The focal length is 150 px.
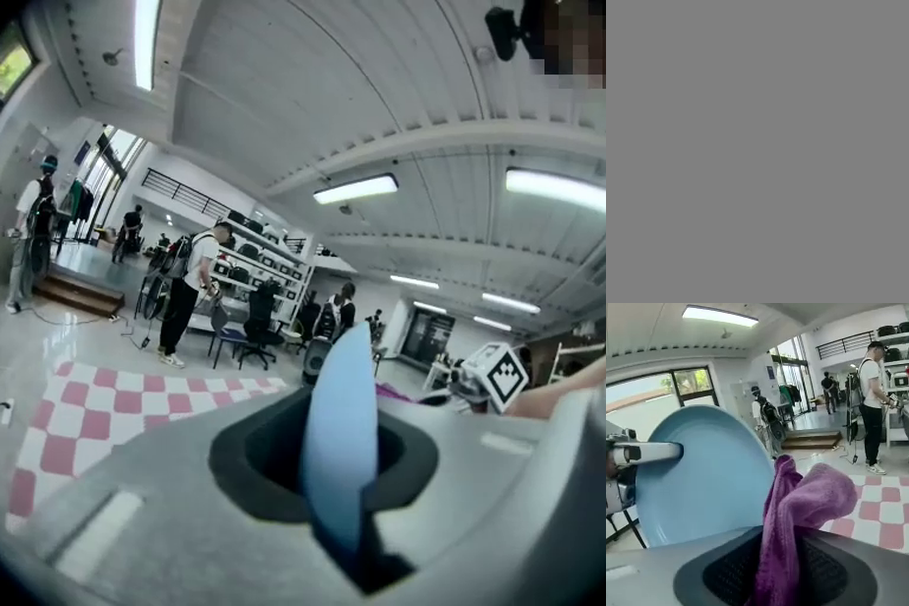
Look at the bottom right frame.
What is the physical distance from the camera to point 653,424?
283.3 centimetres

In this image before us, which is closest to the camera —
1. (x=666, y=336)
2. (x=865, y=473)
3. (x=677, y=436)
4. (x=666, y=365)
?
(x=677, y=436)

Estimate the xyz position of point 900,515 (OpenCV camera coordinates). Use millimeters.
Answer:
(399, 179, 290)

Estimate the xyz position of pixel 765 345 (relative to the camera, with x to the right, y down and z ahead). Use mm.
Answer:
(144, -2850, 3410)

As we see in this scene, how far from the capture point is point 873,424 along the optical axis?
1437mm

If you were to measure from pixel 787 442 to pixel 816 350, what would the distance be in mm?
4954

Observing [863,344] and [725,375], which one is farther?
[863,344]

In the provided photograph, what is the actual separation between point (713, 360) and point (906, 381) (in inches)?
159.18

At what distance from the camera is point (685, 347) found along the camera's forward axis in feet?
9.111

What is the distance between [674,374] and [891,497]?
13.400 feet

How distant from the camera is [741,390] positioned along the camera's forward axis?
332.9cm

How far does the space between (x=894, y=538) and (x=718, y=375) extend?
4120mm

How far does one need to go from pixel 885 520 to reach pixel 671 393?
3.885 meters

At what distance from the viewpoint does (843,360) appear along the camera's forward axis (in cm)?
518.7

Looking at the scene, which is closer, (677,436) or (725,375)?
(677,436)

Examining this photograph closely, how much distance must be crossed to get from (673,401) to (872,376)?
3.637m

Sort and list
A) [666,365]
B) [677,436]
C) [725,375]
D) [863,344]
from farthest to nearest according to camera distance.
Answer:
1. [863,344]
2. [725,375]
3. [666,365]
4. [677,436]

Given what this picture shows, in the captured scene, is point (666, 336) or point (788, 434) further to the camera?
point (788, 434)

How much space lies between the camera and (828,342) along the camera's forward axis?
515.6 cm

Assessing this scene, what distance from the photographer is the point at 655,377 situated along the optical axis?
2763 millimetres

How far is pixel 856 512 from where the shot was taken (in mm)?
383

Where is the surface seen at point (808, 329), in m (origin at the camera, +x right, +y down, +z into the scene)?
(1.015, -2.760, 2.557)

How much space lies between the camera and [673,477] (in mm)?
216
